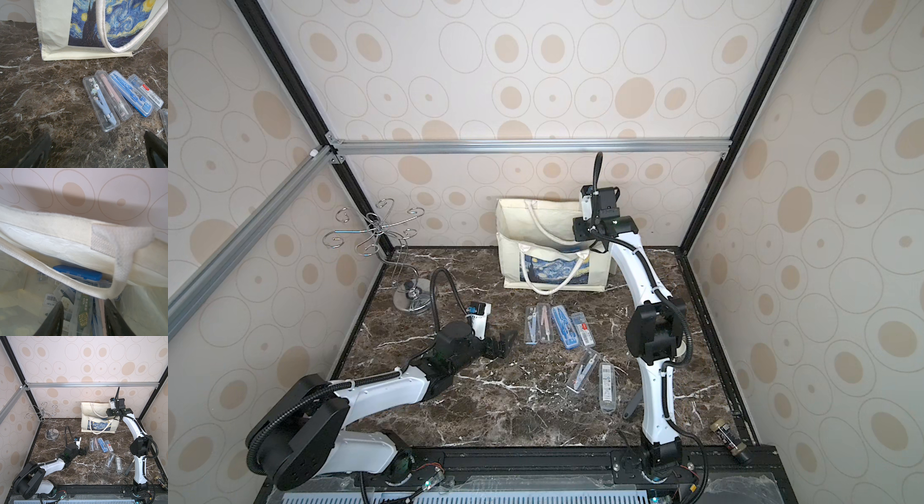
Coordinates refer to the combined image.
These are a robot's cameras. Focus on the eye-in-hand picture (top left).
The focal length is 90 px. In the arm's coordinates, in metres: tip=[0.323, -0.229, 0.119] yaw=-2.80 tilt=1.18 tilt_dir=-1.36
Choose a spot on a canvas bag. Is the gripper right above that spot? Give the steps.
Canvas bag: pixel (54, 28)
Where the gripper would land: (79, 150)
Gap right in the image ≈ -0.093 m
Gap up in the image ≈ 0.192 m
Image right, in the arm's axes = (cos(yaw), sin(yaw)) = (cos(-2.80), sin(-2.80)) = (-0.942, -0.335)
Image up, in the arm's axes = (-sin(yaw), cos(yaw)) = (0.335, -0.942)
Move = gap right × image right + gap up × image up = -0.093 × (-0.942, -0.335) + 0.192 × (0.335, -0.942) = (0.152, -0.150) m
Target = tip + move = (0.323, -0.229) + (0.152, -0.150) = (0.475, -0.379) m
Length of the move = √(0.152² + (-0.150)²) = 0.214 m
Lined up (within 0.02 m)? 0.214 ≥ 0.02, so no
